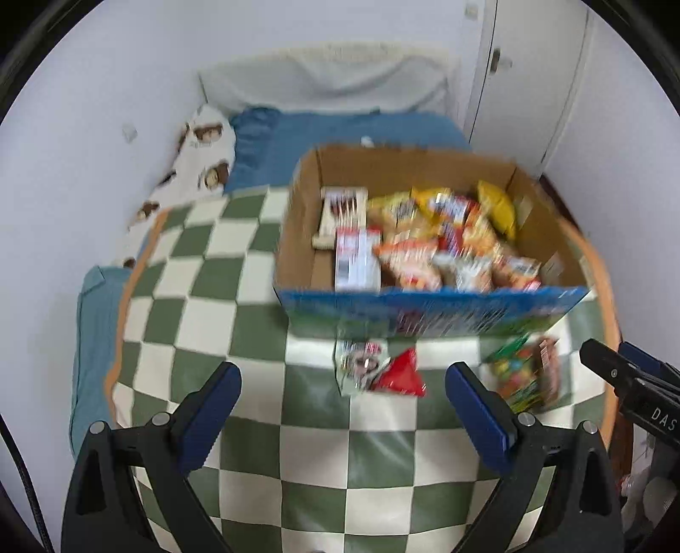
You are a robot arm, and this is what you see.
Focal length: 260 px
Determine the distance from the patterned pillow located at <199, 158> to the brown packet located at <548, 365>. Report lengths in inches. Straight line: 52.5 in.
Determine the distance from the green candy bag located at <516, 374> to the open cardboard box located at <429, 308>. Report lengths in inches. Straight line: 6.1 in.
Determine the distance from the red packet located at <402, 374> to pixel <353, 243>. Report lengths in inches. Straight line: 6.6 in.
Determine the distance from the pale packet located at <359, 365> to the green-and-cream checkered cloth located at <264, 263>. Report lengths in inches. Straight line: 7.4 in.
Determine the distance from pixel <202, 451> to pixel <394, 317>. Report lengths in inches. Straight line: 7.6 in.
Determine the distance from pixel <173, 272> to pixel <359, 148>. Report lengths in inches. Straight line: 13.4 in.
